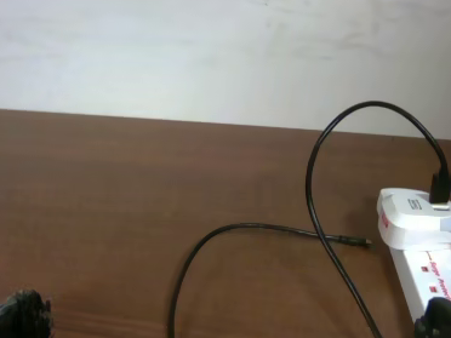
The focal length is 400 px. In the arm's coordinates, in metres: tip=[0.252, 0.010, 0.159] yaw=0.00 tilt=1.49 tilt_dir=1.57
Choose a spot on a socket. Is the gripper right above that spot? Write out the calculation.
Socket: at (447, 282)
Going straight down, the gripper lands: below the image
Gap right in the image ≈ 0.168 m
Gap up in the image ≈ 0.161 m
Image right, in the arm's axes = (cos(yaw), sin(yaw)) = (cos(0.00), sin(0.00)) = (1.000, 0.000)
Image up, in the arm's axes = (-sin(yaw), cos(yaw)) = (0.000, 1.000)
Move = gap right · image right + gap up · image up = 0.168 · (1.000, 0.000) + 0.161 · (0.000, 1.000) = (0.168, 0.161) m
Goal = tip + move = (0.252, 0.010) + (0.168, 0.161) = (0.420, 0.171) m
Length of the move = √(0.168² + 0.161²) = 0.233 m
Lined up (within 0.02 m)? 0.233 ≥ 0.02, so no
